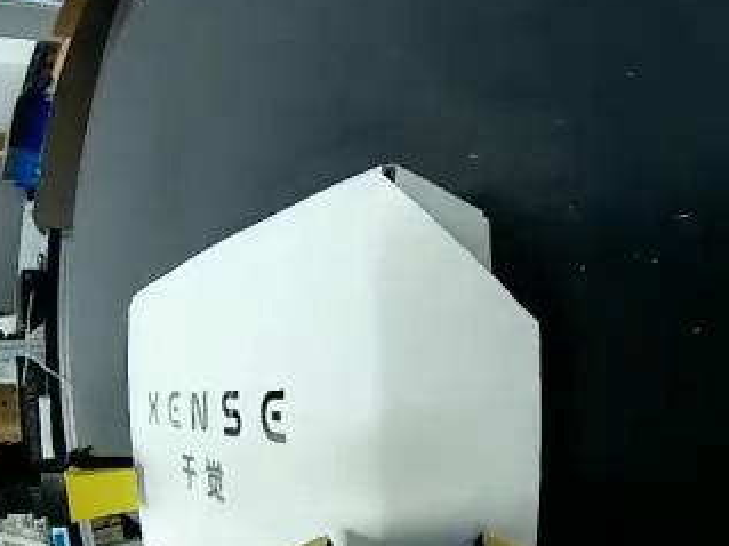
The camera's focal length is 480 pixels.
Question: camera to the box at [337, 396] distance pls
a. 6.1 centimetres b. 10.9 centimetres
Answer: b. 10.9 centimetres

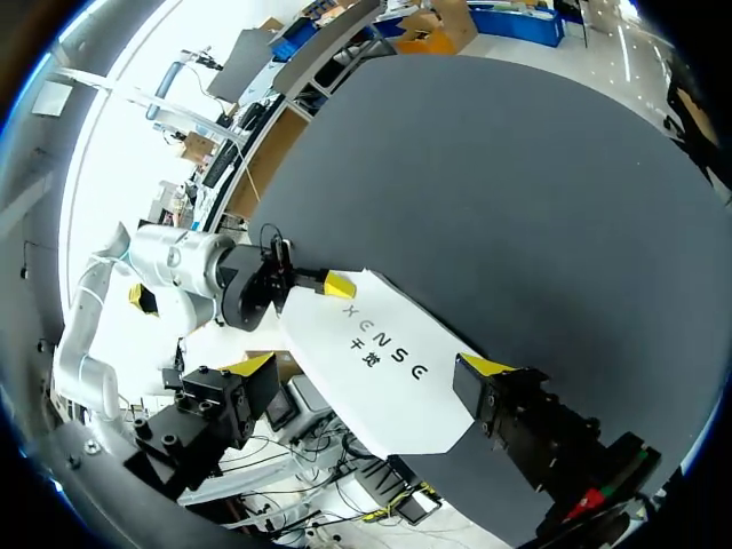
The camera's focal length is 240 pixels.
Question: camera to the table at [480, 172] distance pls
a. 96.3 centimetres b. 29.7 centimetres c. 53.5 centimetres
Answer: b. 29.7 centimetres

